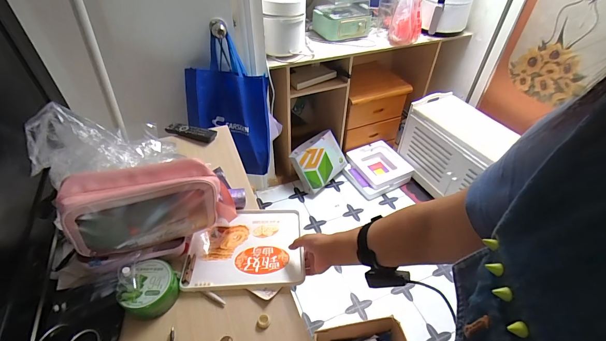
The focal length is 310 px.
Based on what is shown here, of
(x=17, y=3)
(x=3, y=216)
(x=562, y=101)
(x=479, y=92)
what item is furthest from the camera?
(x=479, y=92)

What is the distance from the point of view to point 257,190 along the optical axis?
176.5 centimetres

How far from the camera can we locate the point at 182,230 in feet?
2.02

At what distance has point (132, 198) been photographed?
1.773ft

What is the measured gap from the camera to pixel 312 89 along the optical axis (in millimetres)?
1490

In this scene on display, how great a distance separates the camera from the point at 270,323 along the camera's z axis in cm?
56.2

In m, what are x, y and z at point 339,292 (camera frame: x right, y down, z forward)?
(0.161, 0.534, 1.349)

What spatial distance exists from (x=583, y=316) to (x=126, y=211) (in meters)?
0.59

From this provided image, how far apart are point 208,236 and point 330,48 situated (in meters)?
1.12

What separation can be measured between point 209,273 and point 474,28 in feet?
5.45

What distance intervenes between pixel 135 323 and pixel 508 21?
1862 millimetres

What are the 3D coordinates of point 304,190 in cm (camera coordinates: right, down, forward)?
(1.0, 11.7, 175.5)

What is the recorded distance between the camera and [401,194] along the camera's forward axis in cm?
172.5

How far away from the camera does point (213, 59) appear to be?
50.98 inches

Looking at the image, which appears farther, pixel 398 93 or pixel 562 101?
pixel 398 93

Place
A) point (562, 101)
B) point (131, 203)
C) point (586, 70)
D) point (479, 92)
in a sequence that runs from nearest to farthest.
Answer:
point (131, 203) < point (586, 70) < point (562, 101) < point (479, 92)

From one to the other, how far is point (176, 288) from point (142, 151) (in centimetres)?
35.0

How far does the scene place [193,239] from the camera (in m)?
0.68

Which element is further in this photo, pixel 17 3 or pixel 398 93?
pixel 398 93

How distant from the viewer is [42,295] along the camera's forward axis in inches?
21.68

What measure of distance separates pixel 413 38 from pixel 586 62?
2.196 feet

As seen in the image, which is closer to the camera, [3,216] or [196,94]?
[3,216]

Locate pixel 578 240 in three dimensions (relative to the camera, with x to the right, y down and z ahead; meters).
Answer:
(0.152, 0.038, 0.169)
